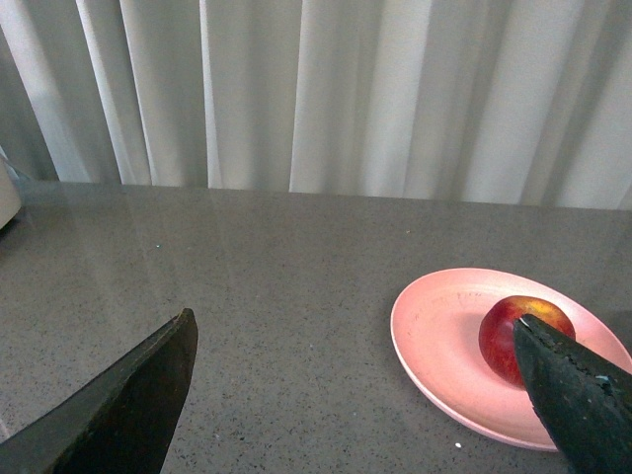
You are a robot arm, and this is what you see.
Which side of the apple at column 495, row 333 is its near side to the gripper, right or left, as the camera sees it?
left
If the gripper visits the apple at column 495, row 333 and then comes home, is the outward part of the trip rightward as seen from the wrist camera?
yes
